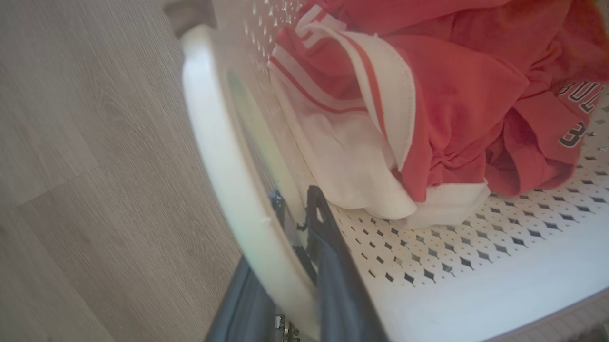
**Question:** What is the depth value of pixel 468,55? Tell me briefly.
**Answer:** Somewhere near 0.124 metres.

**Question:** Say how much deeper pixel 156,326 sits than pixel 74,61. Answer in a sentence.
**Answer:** That's about 0.104 metres.

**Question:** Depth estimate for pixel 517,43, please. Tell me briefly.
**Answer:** Depth: 0.133 metres.

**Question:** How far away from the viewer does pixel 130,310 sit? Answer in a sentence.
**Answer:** The camera is 0.454 metres from pixel 130,310.

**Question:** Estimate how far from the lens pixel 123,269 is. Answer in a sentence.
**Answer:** The camera is 0.434 metres from pixel 123,269.

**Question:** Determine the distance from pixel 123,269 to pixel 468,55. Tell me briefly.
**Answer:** Estimated: 0.596 metres.

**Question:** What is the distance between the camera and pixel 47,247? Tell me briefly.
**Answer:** About 0.415 metres from the camera.

